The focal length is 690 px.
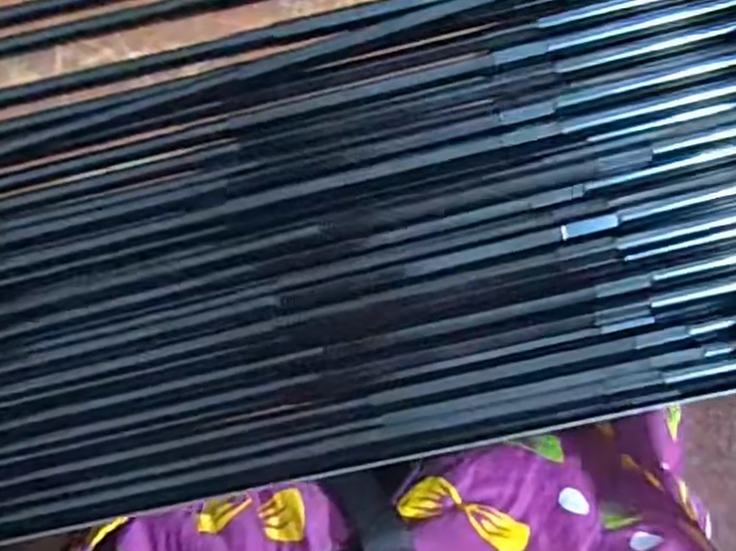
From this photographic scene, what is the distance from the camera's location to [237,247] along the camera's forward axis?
33.2 centimetres

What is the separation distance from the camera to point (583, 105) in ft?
1.08

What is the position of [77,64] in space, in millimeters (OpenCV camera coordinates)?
(-138, -102, 334)

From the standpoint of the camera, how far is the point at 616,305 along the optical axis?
0.32 meters

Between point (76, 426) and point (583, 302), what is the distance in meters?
0.24

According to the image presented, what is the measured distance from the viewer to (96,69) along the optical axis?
33.5 cm

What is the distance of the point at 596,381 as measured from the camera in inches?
13.03

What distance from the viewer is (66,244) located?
0.32m

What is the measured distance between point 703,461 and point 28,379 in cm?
93.5

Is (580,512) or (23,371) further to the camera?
(580,512)

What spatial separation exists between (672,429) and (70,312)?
412 millimetres

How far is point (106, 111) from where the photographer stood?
0.33 meters

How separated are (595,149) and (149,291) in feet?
0.72

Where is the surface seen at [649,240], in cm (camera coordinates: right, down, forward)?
(13.5, -1.7, 32.1)

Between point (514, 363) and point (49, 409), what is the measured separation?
8.43 inches

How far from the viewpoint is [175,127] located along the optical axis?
335 millimetres

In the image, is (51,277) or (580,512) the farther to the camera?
(580,512)

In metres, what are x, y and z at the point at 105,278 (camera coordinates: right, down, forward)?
(-0.119, 0.000, 0.326)

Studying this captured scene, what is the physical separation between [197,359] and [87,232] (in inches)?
3.03

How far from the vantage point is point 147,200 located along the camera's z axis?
1.083ft
